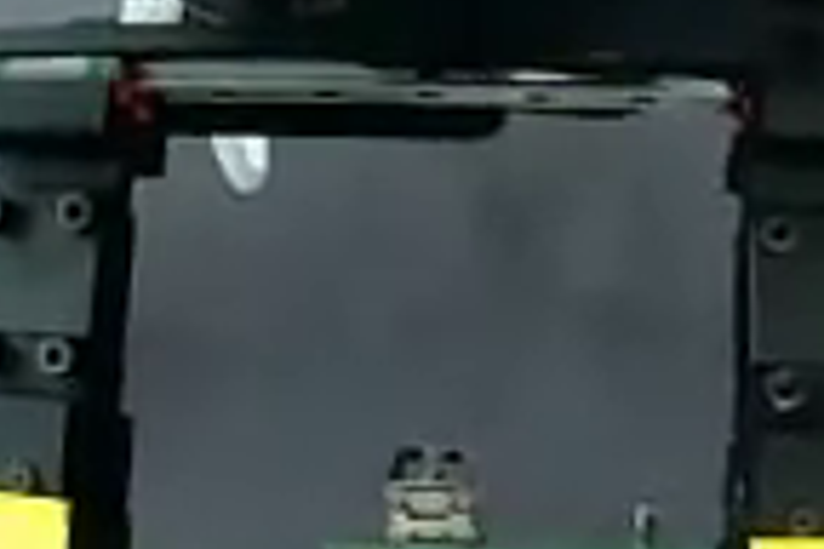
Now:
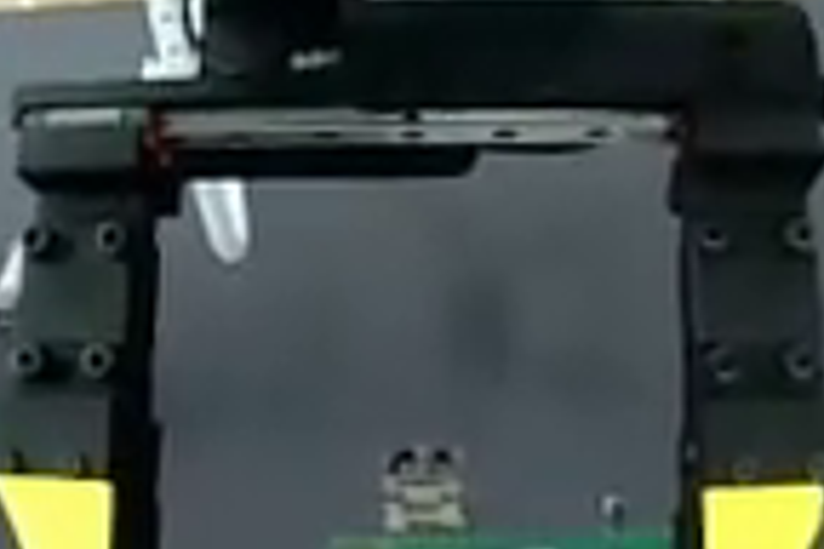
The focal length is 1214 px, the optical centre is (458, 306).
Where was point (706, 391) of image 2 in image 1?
[762, 420]
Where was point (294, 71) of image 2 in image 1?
[293, 18]
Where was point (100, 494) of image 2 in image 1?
[54, 513]
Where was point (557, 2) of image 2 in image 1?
out of view
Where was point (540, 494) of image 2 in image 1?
[573, 442]
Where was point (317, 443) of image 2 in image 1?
[340, 378]
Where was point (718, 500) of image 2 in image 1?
out of view
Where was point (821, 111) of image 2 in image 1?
out of view
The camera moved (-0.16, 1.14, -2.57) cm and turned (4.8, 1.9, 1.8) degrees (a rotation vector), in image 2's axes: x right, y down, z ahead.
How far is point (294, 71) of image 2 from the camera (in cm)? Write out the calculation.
Same point in image 1: (293, 18)
Lens distortion: too large to triangulate
Depth by eye ≈ 19.3 cm
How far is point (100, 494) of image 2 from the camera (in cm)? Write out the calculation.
Same point in image 1: (54, 513)
Lens distortion: too large to triangulate
Depth by eye ≈ 17.8 cm
